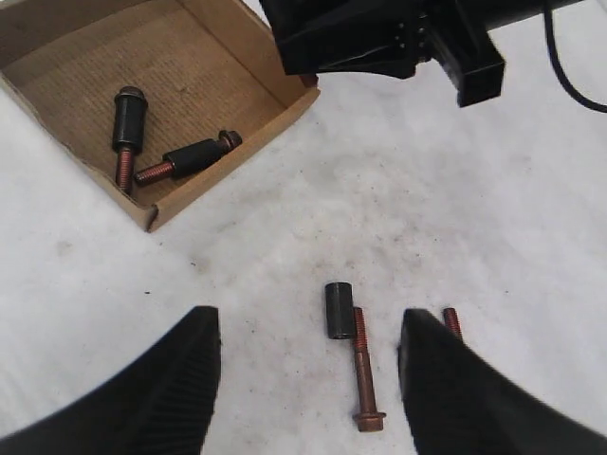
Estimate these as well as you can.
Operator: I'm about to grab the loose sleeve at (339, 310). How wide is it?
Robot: 0.02m
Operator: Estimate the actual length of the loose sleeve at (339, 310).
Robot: 0.03m
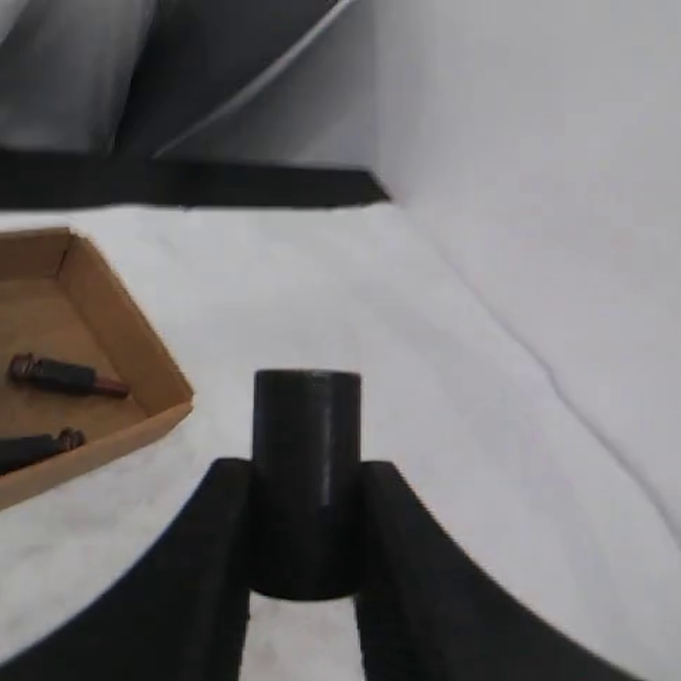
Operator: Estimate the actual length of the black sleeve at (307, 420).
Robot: 0.03m
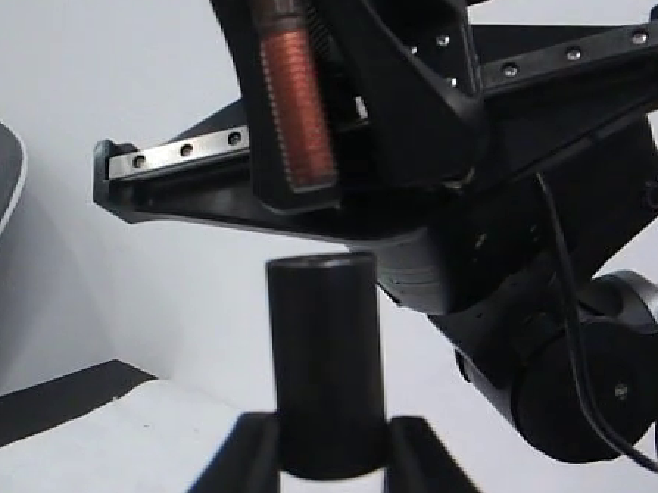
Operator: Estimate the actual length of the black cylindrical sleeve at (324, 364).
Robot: 0.03m
